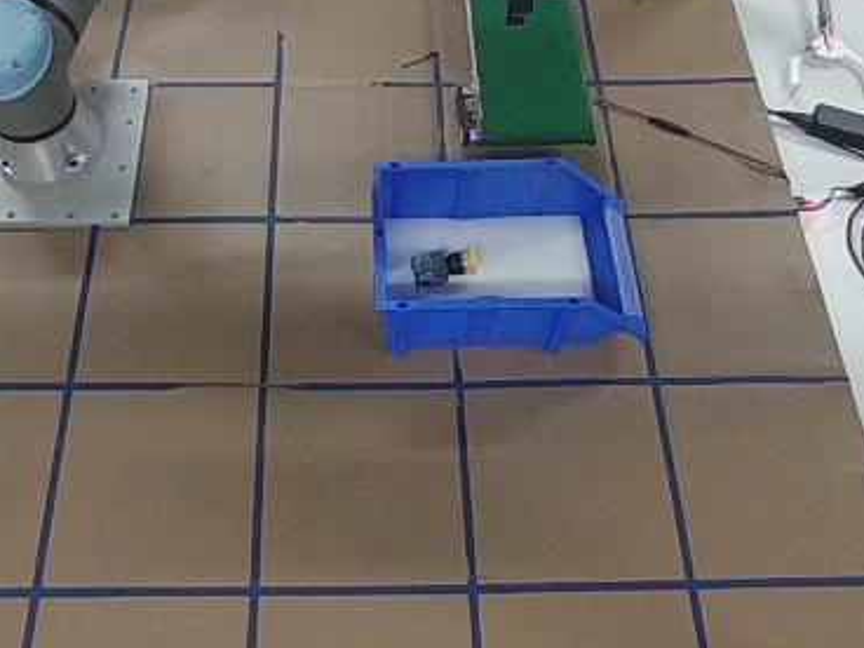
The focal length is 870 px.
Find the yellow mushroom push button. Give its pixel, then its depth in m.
(430, 268), 1.079 m
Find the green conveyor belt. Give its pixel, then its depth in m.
(531, 78), 1.212 m
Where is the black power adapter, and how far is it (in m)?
(832, 123), 1.327 m
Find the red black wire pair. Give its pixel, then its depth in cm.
(663, 125), 125.1 cm
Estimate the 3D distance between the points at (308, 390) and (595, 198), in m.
0.44
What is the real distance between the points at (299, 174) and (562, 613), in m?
0.65
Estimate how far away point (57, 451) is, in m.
1.03
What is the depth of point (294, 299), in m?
1.12
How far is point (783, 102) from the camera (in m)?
1.37
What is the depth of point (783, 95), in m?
1.38
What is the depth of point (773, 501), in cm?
98.3
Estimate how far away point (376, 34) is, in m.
1.35
